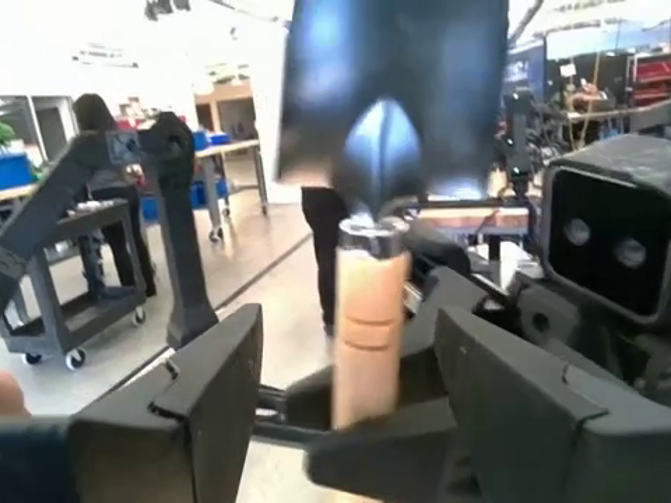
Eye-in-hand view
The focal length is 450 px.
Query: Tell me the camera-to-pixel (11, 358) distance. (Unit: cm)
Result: 264 centimetres
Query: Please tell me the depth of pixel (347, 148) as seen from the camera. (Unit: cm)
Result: 9 centimetres
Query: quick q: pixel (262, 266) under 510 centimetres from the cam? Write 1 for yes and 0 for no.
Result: 1
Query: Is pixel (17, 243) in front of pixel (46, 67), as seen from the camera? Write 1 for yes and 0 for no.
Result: 1
